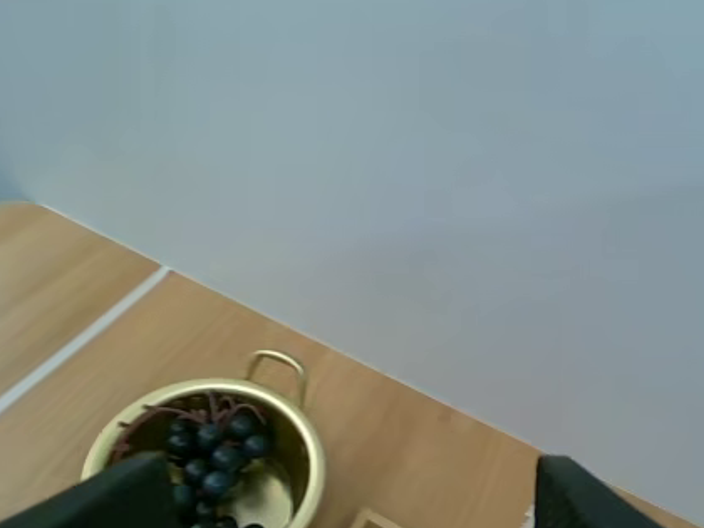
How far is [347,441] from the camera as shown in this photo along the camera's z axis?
581 mm

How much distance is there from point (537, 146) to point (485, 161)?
0.040 m

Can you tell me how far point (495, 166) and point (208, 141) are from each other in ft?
0.851

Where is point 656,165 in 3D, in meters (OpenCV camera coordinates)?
(0.189, -0.062, 0.389)

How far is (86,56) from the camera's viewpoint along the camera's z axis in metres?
0.595

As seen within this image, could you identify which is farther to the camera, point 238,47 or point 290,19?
point 238,47

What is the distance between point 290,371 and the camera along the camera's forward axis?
0.636 metres

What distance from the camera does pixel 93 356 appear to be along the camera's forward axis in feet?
2.061

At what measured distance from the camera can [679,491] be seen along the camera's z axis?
0.529m

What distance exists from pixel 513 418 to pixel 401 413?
10.6 cm

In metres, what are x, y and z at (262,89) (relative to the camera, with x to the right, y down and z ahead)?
(-0.067, -0.133, 0.518)

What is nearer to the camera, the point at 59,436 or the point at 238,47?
the point at 238,47

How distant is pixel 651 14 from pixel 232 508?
45.3 cm

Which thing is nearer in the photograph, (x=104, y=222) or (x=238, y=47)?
(x=238, y=47)

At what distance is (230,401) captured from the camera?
0.531 metres

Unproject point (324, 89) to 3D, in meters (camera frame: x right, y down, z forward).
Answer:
(-0.019, -0.127, 0.488)

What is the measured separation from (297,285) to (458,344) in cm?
16.8

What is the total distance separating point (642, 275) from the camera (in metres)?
0.436

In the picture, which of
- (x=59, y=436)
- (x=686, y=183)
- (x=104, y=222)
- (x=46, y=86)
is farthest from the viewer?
(x=104, y=222)

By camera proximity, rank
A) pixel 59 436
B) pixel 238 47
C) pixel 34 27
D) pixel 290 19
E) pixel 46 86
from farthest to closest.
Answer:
pixel 46 86
pixel 34 27
pixel 59 436
pixel 238 47
pixel 290 19

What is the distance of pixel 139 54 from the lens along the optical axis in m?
0.563

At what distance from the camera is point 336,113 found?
0.494 m

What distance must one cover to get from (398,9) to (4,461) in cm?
45.9
